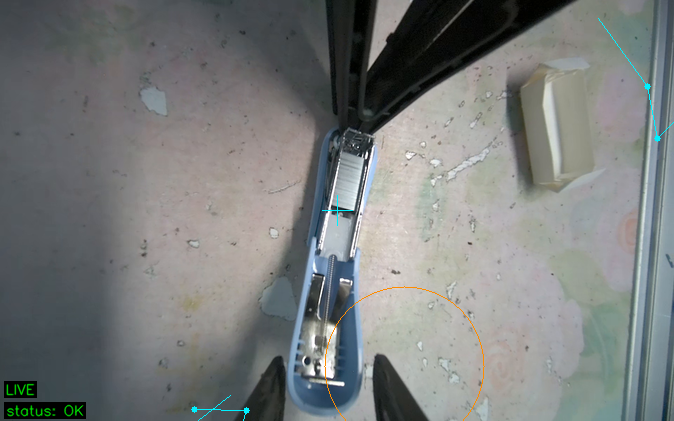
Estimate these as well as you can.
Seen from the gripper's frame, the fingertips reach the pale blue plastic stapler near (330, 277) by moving 0.2 centimeters to the right, 2.5 centimeters up and 2.0 centimeters forward.
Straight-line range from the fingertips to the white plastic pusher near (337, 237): 4.9 centimeters.
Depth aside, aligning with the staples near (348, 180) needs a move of 1.1 centimeters to the right and 5.8 centimeters up.
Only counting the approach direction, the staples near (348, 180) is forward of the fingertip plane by 4.4 centimeters.
